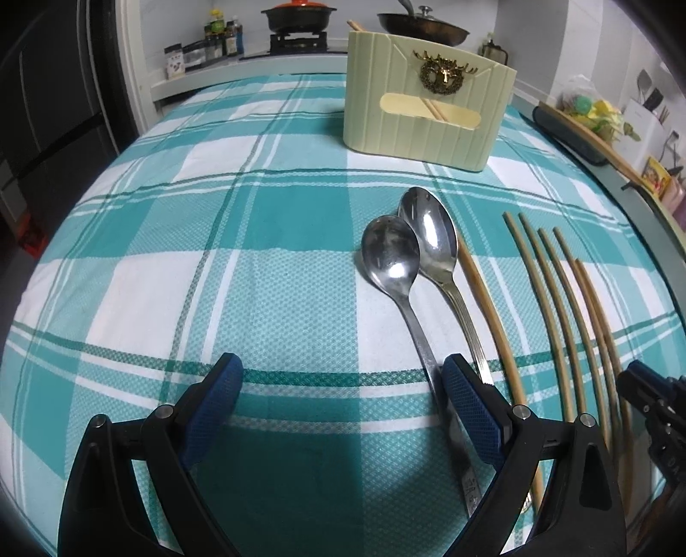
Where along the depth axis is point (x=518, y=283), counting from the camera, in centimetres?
15.0

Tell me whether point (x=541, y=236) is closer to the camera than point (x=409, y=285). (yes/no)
No.

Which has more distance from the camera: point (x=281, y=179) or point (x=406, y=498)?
point (x=281, y=179)

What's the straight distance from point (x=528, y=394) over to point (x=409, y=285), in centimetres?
9.2

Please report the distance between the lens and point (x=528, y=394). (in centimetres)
10.6

